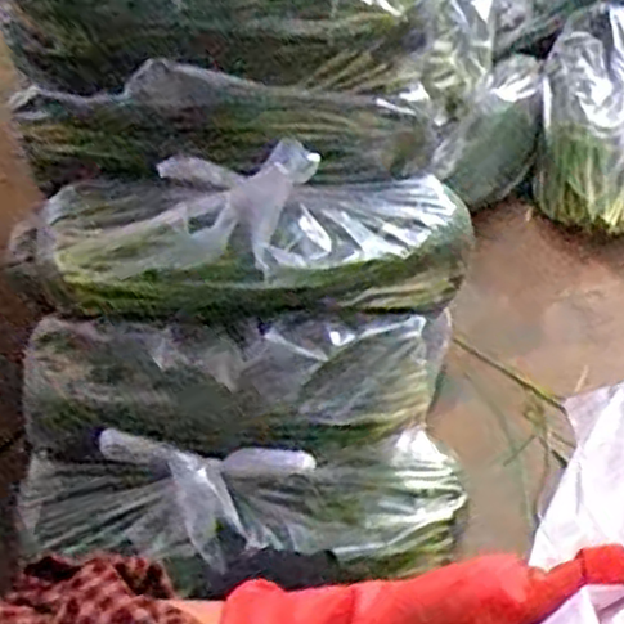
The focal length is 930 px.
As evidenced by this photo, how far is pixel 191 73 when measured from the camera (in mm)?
878

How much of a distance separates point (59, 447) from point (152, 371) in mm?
123

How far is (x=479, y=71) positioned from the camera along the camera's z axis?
4.477 ft

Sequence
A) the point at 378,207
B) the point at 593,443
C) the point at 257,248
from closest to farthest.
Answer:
the point at 593,443 → the point at 257,248 → the point at 378,207

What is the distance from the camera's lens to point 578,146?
1332mm

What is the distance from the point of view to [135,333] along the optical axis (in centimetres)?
88.0

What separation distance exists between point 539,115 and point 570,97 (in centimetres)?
5.2

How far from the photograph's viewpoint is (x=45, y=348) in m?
0.91

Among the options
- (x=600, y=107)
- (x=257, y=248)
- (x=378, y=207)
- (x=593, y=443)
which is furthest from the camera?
(x=600, y=107)

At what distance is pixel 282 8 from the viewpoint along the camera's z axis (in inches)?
34.17

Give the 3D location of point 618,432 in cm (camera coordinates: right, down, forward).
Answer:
(13.1, 5.2, 39.2)

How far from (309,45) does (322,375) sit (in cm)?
31.9

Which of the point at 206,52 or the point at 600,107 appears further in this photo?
the point at 600,107

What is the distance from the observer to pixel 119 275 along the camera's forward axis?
33.93 inches

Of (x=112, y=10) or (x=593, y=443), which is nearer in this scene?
(x=593, y=443)

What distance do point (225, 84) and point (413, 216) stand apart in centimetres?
22.3

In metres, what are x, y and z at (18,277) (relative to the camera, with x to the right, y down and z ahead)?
(-0.284, -0.034, 0.917)

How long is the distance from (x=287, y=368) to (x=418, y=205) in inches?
8.86

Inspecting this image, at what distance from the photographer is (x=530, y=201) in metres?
1.33

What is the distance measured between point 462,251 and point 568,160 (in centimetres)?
48.6

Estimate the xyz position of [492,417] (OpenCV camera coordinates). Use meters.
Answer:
(0.219, 0.128, 1.122)

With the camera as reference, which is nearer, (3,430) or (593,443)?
(593,443)

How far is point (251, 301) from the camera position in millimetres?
868
